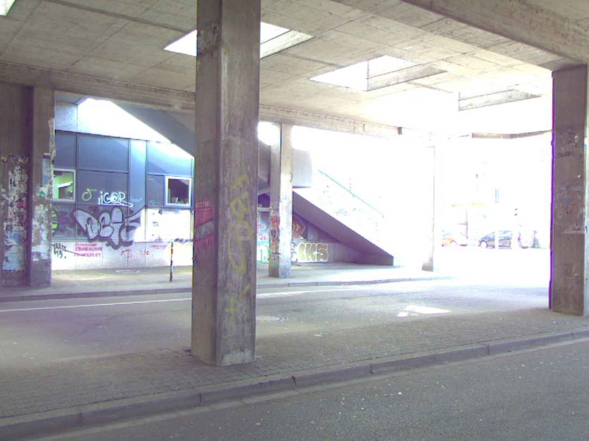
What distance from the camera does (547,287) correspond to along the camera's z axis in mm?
10005

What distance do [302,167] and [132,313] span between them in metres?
9.87

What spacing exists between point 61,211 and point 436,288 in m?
10.7

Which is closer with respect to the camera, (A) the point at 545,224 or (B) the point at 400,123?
(A) the point at 545,224

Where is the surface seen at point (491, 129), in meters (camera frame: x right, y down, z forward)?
(6.94, -3.13, 20.60)

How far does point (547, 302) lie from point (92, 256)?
12.2 metres

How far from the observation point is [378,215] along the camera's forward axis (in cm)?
2140

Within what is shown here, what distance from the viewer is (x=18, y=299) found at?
9.94 meters

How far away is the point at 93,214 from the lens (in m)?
16.1

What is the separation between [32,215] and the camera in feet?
37.7

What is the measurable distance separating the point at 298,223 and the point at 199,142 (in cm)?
1605

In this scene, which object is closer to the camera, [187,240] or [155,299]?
[187,240]

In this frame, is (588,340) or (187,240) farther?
(588,340)

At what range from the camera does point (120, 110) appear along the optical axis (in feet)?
54.3

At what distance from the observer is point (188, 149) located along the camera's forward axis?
17.7 ft

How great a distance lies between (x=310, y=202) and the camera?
19.5m

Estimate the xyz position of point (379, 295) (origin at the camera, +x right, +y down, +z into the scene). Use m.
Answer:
(1.80, 1.56, 12.01)

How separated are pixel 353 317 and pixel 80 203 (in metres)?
10.4

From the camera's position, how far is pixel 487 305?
10600 mm

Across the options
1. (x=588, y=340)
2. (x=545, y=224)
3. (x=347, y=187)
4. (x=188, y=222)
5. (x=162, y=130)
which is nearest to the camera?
(x=188, y=222)

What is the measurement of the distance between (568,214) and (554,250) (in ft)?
2.02

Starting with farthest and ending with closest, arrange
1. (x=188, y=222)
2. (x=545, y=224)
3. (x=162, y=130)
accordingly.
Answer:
(x=162, y=130) > (x=545, y=224) > (x=188, y=222)

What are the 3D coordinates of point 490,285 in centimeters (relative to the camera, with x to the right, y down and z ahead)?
(495, 162, 1469)
